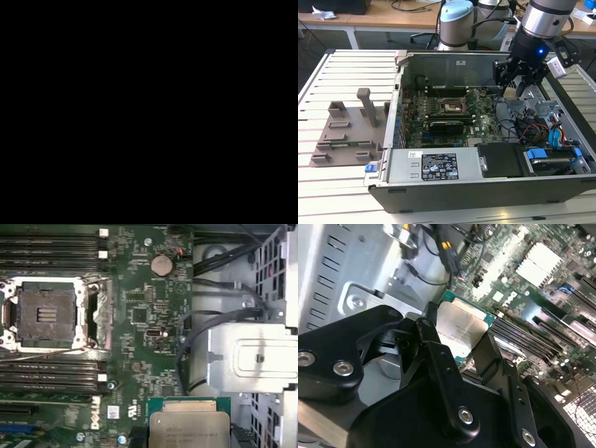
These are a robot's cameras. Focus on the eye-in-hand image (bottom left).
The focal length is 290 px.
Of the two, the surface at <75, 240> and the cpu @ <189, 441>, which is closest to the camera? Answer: The cpu @ <189, 441> is closest.
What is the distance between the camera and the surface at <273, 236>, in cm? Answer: I'd say 22.0 centimeters.
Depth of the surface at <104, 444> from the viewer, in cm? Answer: Close to 29.3 centimeters.
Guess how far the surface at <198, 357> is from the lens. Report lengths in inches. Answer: The depth is 11.4 inches.
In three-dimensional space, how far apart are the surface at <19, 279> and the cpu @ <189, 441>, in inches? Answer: Approximately 9.4 inches.
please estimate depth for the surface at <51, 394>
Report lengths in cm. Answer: It's roughly 29.5 centimeters from the lens.
